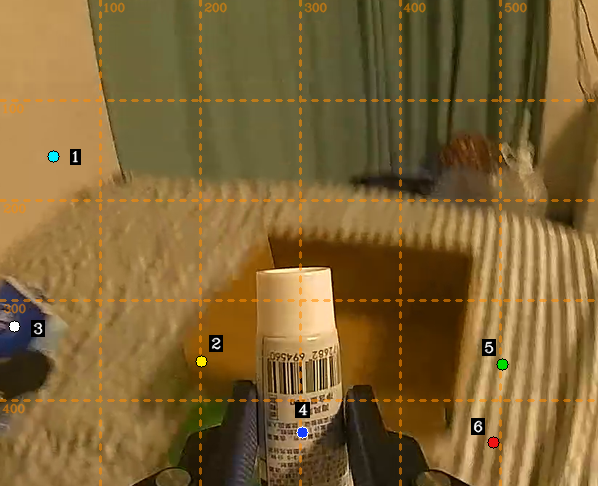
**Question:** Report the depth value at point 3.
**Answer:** 19.0 cm from the camera.

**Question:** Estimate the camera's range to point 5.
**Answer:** Approximately 41.4 cm.

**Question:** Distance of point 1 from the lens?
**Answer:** 73.8 cm, roughly.

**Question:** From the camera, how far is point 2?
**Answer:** I'd estimate 36.8 cm.

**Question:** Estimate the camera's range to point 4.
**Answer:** Looks like 10.6 cm.

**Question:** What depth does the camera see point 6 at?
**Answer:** 34.2 cm from the camera.

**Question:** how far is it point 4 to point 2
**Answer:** Close to 28.1 cm.

